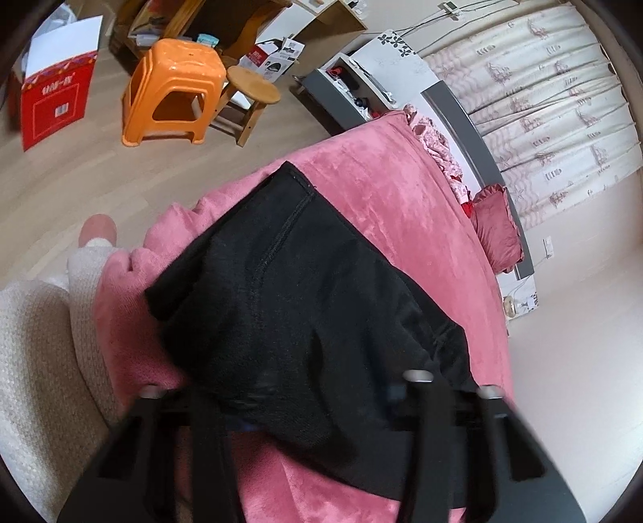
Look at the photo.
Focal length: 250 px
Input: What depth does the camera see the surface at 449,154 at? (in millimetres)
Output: Looks like 1281mm.
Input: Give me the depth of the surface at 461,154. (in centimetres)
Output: It's about 143.1cm away.
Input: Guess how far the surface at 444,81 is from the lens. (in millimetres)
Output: The surface at 444,81 sits about 1192mm away.
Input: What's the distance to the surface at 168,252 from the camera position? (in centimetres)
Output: Its depth is about 11.8cm.
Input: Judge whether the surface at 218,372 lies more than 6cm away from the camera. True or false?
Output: True
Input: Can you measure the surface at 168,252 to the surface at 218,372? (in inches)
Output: 2.8in
